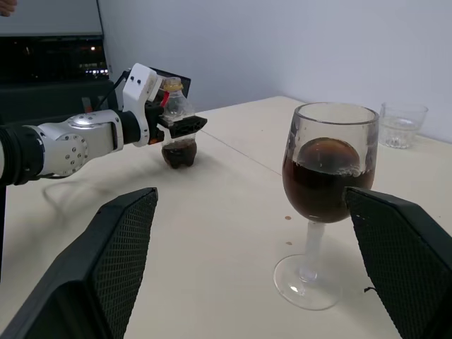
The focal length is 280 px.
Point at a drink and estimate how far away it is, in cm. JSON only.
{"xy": [325, 167], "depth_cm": 20.5}
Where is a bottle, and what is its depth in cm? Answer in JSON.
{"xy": [179, 150], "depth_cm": 48.3}
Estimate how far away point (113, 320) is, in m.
0.064
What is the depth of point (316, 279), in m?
0.294
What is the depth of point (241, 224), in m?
0.368
